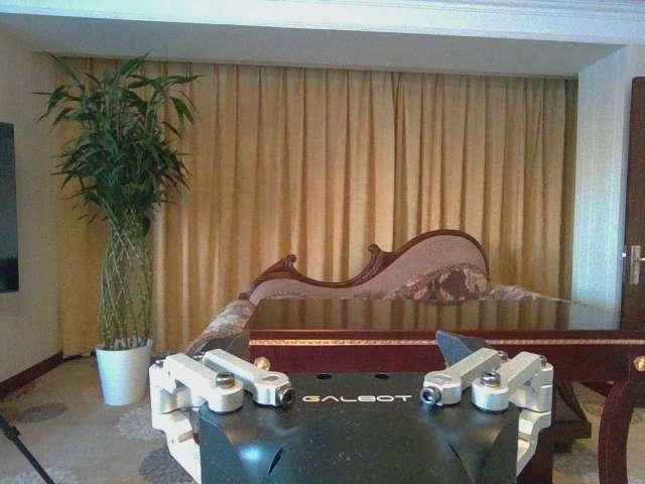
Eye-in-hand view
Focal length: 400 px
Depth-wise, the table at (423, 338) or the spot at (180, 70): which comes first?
the table at (423, 338)
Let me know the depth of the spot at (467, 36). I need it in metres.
2.41 m
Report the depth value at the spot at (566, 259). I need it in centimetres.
335 cm
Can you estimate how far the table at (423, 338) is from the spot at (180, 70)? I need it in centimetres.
290 cm
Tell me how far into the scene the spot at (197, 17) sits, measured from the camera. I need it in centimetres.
228 cm
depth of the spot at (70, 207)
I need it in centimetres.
302 cm
